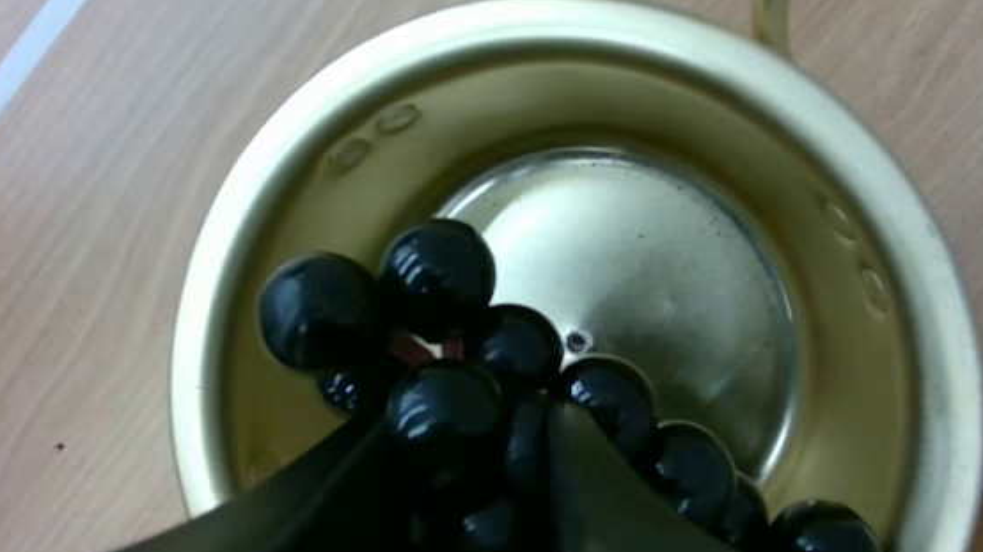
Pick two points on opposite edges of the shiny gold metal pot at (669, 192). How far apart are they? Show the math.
True size ≈ 13.7 cm
Opposite edges: (263, 129), (957, 277)
Size in the image = √((957 - 263)² + (277 - 129)²) = 710 px
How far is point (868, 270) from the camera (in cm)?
13.2
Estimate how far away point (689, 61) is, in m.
0.126
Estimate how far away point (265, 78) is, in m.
0.225
